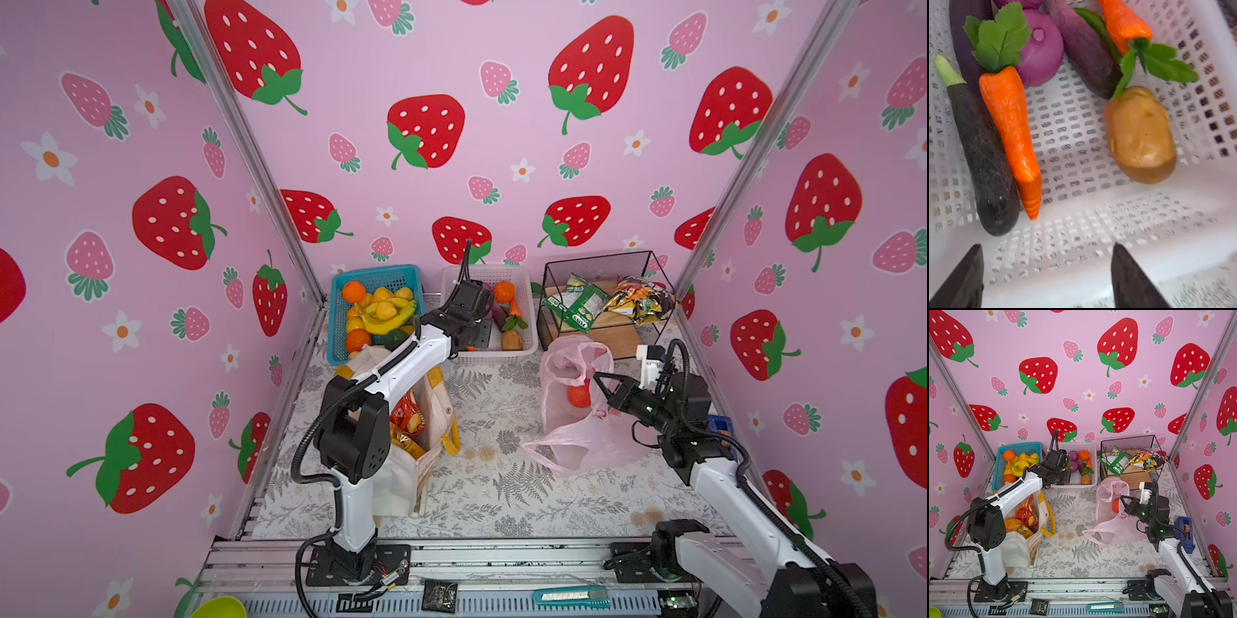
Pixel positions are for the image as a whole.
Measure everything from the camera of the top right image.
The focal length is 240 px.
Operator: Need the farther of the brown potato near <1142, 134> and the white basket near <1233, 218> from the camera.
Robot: The brown potato is deeper.
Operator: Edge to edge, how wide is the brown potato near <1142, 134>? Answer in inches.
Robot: 2 inches
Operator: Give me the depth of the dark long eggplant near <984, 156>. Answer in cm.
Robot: Approximately 22 centimeters.
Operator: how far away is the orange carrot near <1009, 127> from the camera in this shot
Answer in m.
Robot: Close to 0.22 meters.
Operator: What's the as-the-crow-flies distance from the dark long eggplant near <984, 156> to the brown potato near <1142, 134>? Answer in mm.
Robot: It comes to 144 millimeters.
